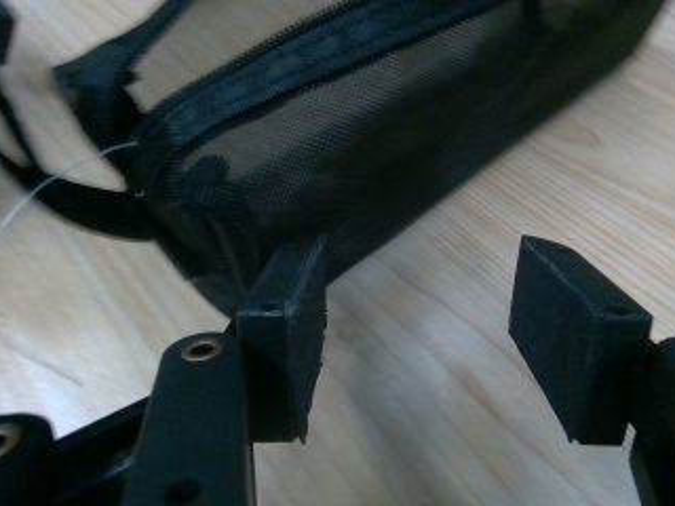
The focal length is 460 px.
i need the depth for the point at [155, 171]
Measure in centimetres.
The camera is 8 centimeters from the point at [155, 171].
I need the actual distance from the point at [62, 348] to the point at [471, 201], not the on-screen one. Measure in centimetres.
It's about 13 centimeters.
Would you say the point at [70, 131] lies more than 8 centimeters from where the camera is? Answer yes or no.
yes
